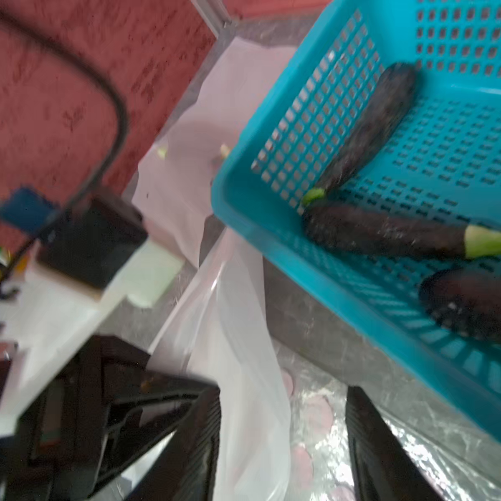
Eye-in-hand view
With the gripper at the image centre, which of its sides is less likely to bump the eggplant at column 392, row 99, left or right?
left
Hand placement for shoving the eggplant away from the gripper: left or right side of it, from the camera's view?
left
